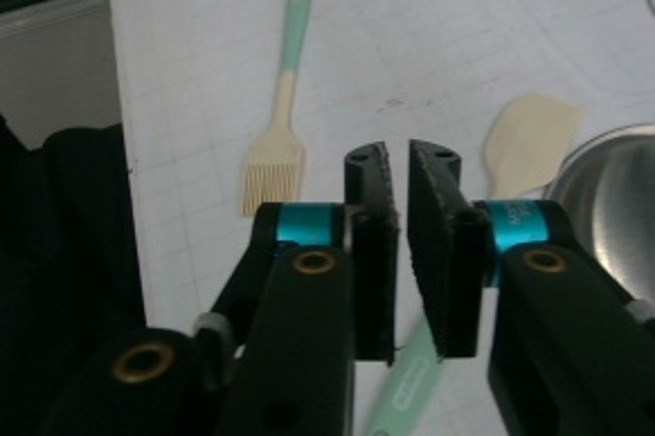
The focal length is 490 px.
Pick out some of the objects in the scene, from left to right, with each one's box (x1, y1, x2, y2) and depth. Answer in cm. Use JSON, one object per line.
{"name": "white utensil handle", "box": [270, 70, 297, 128], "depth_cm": 29.7}
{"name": "green spatula", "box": [365, 94, 581, 436], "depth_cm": 27.0}

